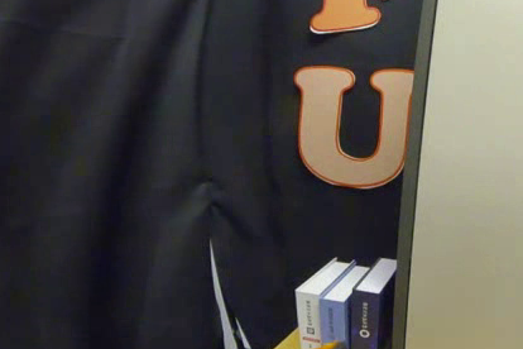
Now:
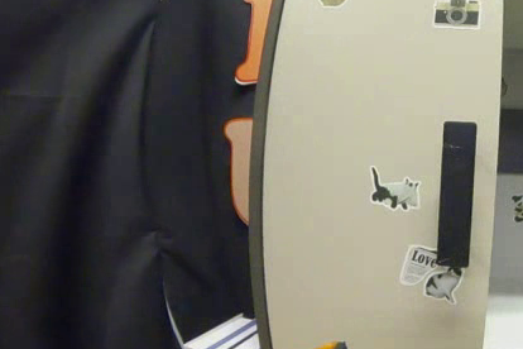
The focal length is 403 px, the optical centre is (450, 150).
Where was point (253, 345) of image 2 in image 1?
[378, 280]
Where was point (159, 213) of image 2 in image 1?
[212, 165]
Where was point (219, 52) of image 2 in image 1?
[286, 4]
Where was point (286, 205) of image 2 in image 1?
[449, 127]
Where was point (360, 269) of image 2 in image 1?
[518, 188]
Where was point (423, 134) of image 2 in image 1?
out of view
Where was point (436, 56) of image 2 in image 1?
out of view
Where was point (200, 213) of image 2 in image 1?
[254, 164]
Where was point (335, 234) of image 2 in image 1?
[498, 156]
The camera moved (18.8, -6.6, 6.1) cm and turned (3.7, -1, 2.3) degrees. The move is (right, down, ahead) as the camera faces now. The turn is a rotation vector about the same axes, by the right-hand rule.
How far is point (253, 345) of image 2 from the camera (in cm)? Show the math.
Match in image 1: (378, 280)
Lens distortion: too large to triangulate
Depth by eye ≈ 45.6 cm
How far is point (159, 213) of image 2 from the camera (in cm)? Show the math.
Match in image 1: (212, 165)
Lens distortion: too large to triangulate
Depth by eye ≈ 90.6 cm
